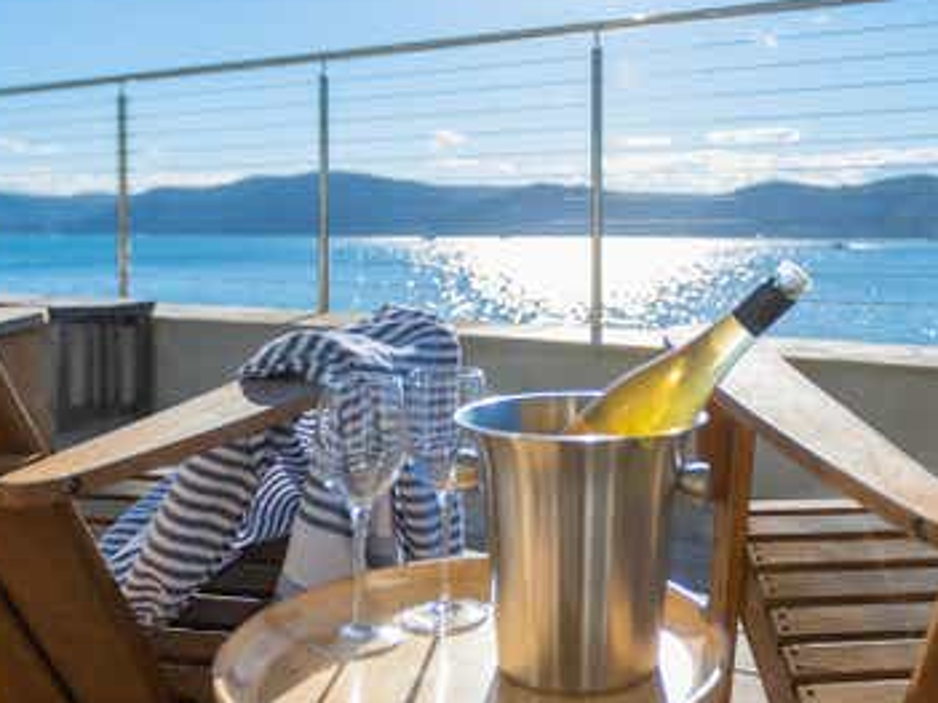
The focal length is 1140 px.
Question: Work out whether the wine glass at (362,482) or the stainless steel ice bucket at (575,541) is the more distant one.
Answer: I'd go with the wine glass.

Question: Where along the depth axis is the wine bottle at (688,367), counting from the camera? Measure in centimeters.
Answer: Its depth is about 93.6 centimeters.

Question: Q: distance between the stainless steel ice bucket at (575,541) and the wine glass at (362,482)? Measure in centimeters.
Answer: Around 25.5 centimeters.

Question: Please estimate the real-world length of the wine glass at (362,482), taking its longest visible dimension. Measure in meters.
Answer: About 0.219 meters, I think.

